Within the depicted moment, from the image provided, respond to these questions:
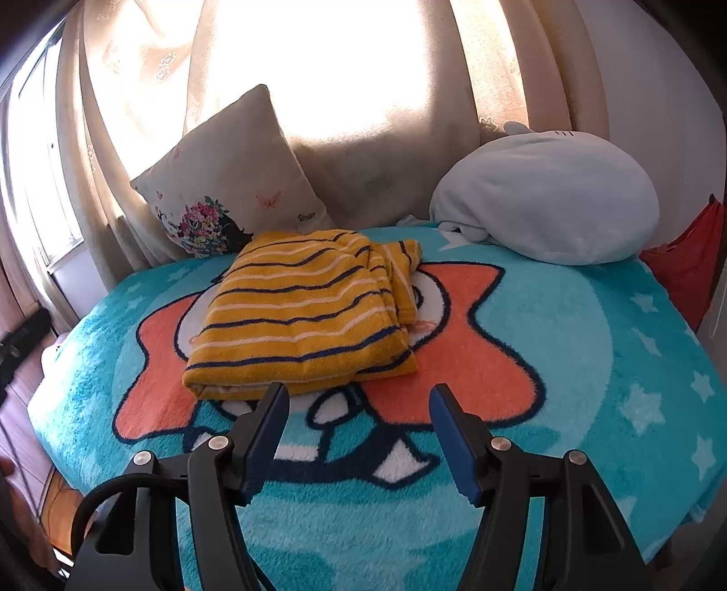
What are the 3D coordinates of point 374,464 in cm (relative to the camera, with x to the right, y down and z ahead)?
(1.1, 10.4, 17.2)

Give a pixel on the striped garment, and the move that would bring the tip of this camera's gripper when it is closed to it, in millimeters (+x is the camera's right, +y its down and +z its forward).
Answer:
(302, 314), offset (-52, -35, 117)

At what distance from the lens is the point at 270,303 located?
25.6 cm

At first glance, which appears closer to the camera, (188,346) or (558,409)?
(558,409)

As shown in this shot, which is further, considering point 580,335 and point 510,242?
point 510,242

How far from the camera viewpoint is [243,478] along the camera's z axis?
0.209ft

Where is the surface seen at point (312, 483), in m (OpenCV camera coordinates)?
(-0.032, 0.116, 0.164)

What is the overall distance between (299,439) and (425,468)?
9.5 centimetres

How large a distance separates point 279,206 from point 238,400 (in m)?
0.331

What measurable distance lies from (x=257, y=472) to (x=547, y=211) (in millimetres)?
373

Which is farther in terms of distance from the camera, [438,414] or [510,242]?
[510,242]

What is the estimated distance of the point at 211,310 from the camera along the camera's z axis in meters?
0.250

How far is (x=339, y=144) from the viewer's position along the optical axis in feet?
1.396

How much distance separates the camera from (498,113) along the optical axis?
1.180 feet

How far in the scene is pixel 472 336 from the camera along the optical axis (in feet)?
0.823

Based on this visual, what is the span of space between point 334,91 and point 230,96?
196 millimetres

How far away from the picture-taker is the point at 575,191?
0.778 feet

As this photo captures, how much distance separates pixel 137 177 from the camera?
0.383 metres
